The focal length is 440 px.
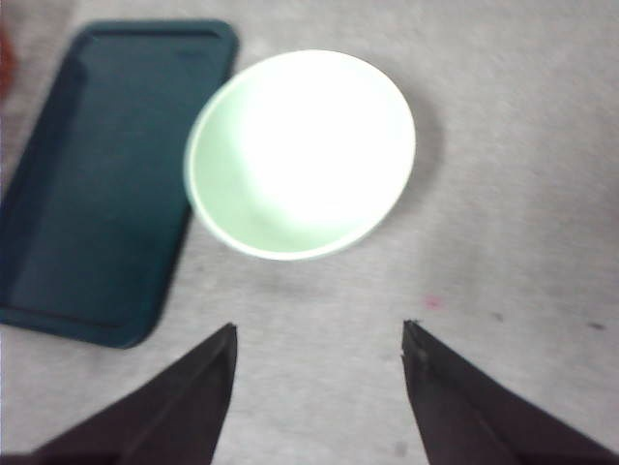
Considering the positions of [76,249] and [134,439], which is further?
[76,249]

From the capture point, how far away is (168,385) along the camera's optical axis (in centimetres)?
8.9

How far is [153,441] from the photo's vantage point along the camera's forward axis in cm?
7.4

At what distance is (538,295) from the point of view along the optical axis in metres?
0.258

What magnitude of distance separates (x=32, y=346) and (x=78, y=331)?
0.043 metres

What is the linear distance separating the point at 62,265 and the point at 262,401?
0.179m

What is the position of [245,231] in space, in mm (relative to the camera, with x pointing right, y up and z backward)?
(-46, 0, -276)

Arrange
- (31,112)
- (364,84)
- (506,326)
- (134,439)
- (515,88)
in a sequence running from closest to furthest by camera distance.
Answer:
(134,439)
(506,326)
(364,84)
(515,88)
(31,112)

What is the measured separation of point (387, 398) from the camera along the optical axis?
25.6 cm

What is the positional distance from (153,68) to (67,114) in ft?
0.266

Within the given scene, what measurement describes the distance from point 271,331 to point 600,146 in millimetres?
240

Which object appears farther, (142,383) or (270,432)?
(142,383)

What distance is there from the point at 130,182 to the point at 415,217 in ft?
0.698

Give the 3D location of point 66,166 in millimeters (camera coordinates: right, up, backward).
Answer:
(-199, 52, -348)

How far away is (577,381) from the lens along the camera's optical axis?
0.240 metres

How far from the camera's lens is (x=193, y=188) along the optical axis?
0.264 meters

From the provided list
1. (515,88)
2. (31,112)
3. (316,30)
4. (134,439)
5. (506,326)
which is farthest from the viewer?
(31,112)

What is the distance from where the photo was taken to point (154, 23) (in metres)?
0.376

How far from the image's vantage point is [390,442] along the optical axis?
0.816ft

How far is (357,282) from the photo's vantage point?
281mm

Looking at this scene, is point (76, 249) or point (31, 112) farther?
point (31, 112)

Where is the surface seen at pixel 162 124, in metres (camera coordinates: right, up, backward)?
(-0.122, 0.084, -0.345)

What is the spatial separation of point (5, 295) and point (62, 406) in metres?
0.096
